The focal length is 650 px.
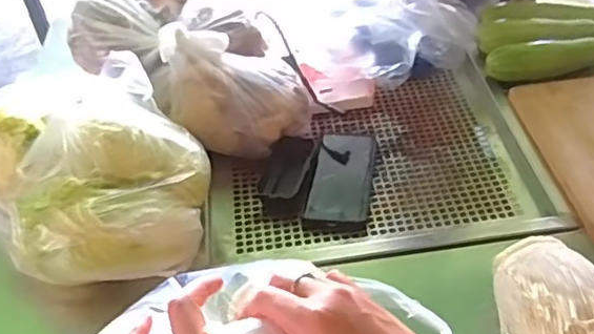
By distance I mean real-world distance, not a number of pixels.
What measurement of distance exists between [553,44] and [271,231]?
49.0 cm

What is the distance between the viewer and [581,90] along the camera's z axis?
33.80 inches

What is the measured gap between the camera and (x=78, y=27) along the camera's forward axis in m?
0.834

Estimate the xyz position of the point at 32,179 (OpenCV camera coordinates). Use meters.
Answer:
(-0.251, 0.012, 0.638)

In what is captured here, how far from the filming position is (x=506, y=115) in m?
0.856

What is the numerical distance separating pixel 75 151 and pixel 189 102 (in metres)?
0.185

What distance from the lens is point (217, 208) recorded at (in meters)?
0.800

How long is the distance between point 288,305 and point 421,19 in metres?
0.581

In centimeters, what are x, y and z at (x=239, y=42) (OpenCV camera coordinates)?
(-7.6, -16.6, 88.4)

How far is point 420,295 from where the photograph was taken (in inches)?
39.55

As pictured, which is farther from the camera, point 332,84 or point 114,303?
point 332,84

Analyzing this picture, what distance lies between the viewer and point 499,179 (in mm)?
791

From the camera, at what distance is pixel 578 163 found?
2.484 ft

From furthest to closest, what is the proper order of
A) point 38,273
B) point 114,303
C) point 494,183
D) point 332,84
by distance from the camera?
1. point 332,84
2. point 494,183
3. point 114,303
4. point 38,273

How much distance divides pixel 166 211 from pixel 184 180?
5.4 centimetres

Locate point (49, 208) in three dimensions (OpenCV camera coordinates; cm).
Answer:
(-22.2, 3.8, 60.2)

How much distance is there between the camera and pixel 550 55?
90.3cm

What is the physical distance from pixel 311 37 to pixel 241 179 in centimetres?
26.8

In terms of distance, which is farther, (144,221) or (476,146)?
(476,146)

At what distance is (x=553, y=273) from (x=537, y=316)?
4.4cm

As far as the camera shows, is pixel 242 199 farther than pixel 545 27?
No

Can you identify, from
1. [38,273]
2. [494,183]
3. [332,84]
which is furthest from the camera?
[332,84]

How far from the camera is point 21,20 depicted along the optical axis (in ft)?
8.515
